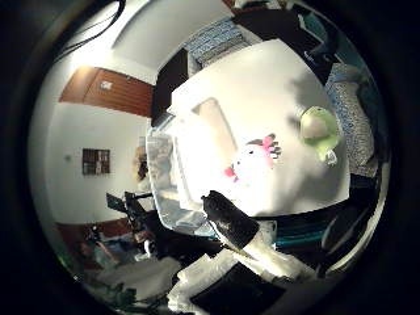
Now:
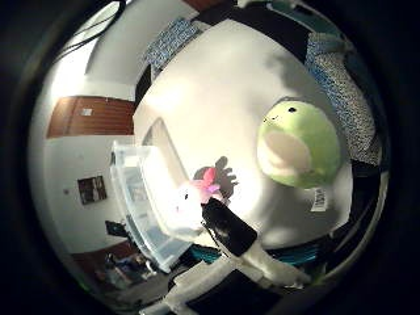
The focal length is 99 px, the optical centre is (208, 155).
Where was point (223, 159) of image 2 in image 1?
[272, 135]
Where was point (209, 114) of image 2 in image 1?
[265, 104]
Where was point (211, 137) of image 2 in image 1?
[265, 118]
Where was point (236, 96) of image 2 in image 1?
[285, 97]
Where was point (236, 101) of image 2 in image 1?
[285, 100]
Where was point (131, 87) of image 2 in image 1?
[155, 72]
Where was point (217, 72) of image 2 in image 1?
[272, 78]
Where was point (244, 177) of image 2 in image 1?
[286, 149]
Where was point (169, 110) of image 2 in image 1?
[226, 94]
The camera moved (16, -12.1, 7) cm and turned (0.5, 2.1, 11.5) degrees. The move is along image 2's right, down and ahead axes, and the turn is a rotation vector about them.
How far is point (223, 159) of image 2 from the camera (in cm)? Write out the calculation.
Match in image 1: (272, 135)
Lens distortion: too large to triangulate
Depth ≈ 24.3 cm
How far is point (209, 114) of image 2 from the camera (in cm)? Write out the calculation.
Match in image 1: (265, 104)
Lens distortion: too large to triangulate
Depth ≈ 25.8 cm
